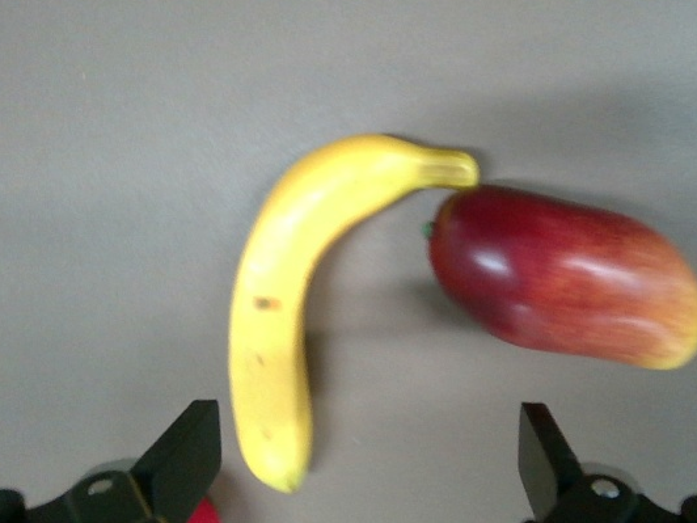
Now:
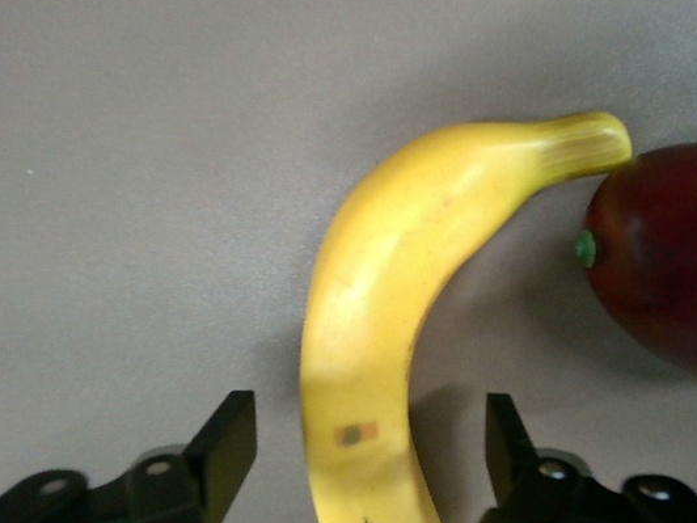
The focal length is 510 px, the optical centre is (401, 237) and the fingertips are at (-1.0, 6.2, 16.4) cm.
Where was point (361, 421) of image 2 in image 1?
[272, 298]
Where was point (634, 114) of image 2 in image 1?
[494, 157]
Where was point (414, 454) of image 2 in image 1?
[301, 329]
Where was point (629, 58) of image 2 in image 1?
[500, 122]
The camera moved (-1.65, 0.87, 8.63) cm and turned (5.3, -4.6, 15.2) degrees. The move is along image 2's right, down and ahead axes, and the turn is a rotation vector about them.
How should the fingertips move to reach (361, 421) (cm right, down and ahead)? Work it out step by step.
Match in image 1: (272, 298)
Lens distortion: small
With the camera's turn undone = (272, 298) rotated by (-5.3, 4.6, -15.2) degrees = (339, 371)
Disparity in y = 371 - 421 = -50 px
Pixels from centre = 371 - 237 = 134 px
Depth = (focal length * move down - pixels from centre * move ahead) / disparity = (510 * 0.87 - 134 * 8.63) / (-50) = (443.7 - 1156.42) / (-50) = -712.72 / (-50) = 14.3 cm
Right of the camera = (x - centre x) * depth / focal length = (361 - 401) * 14.3 / 510 = -1.1 cm
Down from the camera = (y - centre y) * depth / focal length = (421 - 237) * 14.3 / 510 = 5.2 cm
From the fingertips = (right, down, depth) - fingertips = (-1.1, 5.2, 14.3) - (-1.0, 6.2, 16.4) = (-0.1, -1.0, -2.1) cm
Would the fingertips close on that exact spot? maybe
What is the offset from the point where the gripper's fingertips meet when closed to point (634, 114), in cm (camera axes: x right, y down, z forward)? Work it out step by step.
Match in image 1: (494, 157)
Lens distortion: small
With the camera's turn undone = (494, 157) rotated by (-5.3, 4.6, -15.2) degrees = (517, 176)
Disparity in x = 517 - 634 = -117 px
Pixels from centre = 517 - 401 = 116 px
Depth = (focal length * move right - pixels from centre * move ahead) / disparity = (510 * (-1.65) - 116 * 8.63) / (-117) = (-841.5 - 1001.08) / (-117) = -1842.58 / (-117) = 15.7 cm
Right of the camera = (x - centre x) * depth / focal length = (634 - 401) * 15.7 / 510 = 7.2 cm
Down from the camera = (y - centre y) * depth / focal length = (114 - 237) * 15.7 / 510 = -3.8 cm
From the fingertips = (right, down, depth) - fingertips = (7.2, -3.8, 15.7) - (-1.0, 6.2, 16.4) = (8.2, -10.0, -0.7) cm
Would the fingertips close on that exact spot? no
